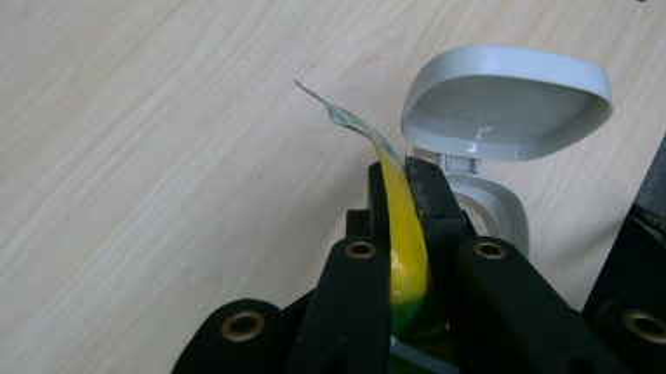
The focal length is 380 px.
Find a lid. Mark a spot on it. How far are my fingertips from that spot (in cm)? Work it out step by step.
Where the fingertips would meet: at (400, 190), depth: about 11.4 cm
Lid: at (505, 101), depth: about 15.1 cm
Forward = object depth - fingertip depth = 15.1 - 11.4 = 3.7 cm
Right of the fingertips: about 4.5 cm
Down from the fingertips: about -3.3 cm
Straight-line distance = sqrt(forward^2 + right^2 + down^2) = sqrt(3.7^2 + 4.5^2 + (-3.3)^2) = 6.7 cm
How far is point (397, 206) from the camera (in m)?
0.090
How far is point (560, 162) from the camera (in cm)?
31.0
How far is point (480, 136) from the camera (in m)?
0.182
